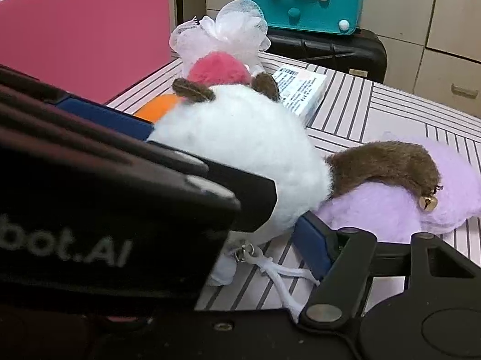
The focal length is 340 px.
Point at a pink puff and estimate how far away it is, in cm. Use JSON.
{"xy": [218, 67], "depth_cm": 21.9}
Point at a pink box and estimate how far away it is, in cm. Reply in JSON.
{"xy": [85, 26], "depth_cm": 22.6}
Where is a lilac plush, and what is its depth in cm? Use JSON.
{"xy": [388, 212], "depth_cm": 14.2}
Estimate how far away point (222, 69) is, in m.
0.22
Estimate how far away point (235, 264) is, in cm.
15.2
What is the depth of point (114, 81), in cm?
27.6
